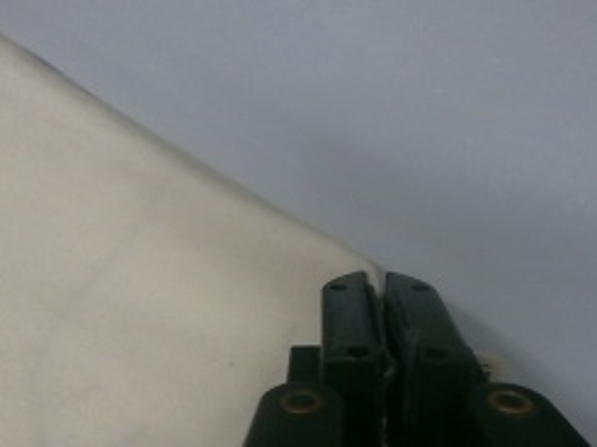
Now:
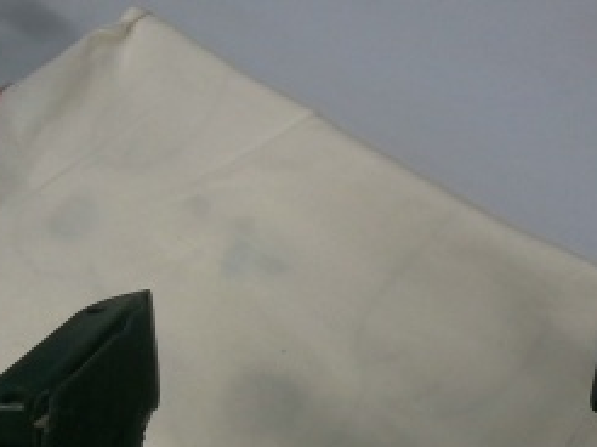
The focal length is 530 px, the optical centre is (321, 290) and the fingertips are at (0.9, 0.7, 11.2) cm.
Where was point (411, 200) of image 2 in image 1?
[115, 162]
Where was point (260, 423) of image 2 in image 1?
out of view
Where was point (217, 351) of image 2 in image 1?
out of view
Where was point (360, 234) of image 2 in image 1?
[51, 213]
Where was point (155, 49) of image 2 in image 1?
out of view
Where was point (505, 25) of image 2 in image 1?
out of view
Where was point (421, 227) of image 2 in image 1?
[134, 198]
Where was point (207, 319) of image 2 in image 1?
out of view
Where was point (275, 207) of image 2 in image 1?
out of view
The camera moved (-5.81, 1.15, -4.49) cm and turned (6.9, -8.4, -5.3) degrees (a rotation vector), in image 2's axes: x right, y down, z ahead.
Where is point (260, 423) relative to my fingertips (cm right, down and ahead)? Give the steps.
Match in image 1: out of view, so can't triangulate
Estimated depth ≈ 15.3 cm
Right of the camera = (x - centre x) · depth / focal length = (260 - 321) · 15.3 / 530 = -1.8 cm
Down from the camera = (y - centre y) · depth / focal length = (423 - 290) · 15.3 / 530 = 3.8 cm
From the fingertips = (right, down, depth) - fingertips = (-1.8, 3.8, 15.3) - (0.9, 0.7, 11.2) = (-2.7, 3.1, 4.1) cm
Is that point where the fingertips would close? no
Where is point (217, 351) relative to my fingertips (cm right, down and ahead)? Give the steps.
Match in image 1: out of view, so can't triangulate
Estimated depth ≈ 16.8 cm
Right of the camera = (x - centre x) · depth / focal length = (217 - 321) · 16.8 / 530 = -3.3 cm
Down from the camera = (y - centre y) · depth / focal length = (351 - 290) · 16.8 / 530 = 1.9 cm
From the fingertips = (right, down, depth) - fingertips = (-3.3, 1.9, 16.8) - (0.9, 0.7, 11.2) = (-4.2, 1.2, 5.6) cm
Is that point where the fingertips would close? no
